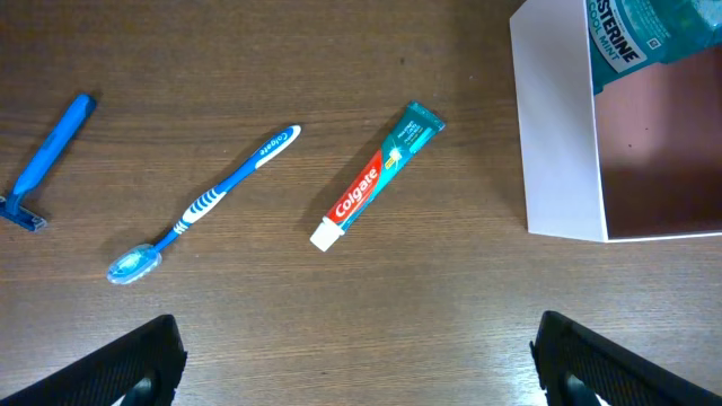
remaining fingertip advance to the toothpaste tube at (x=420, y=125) (centimetres)? Roughly is fine. Tell me briefly.
Answer:
Still 23cm.
Looking at this frame, how far are the fingertips from the teal mouthwash bottle (centimetres)? Roughly is fine. Tell me briefly.
Answer:
roughly 24cm
Would the gripper have to move left or right to meet the toothpaste tube? Tell me briefly.
Answer:
right
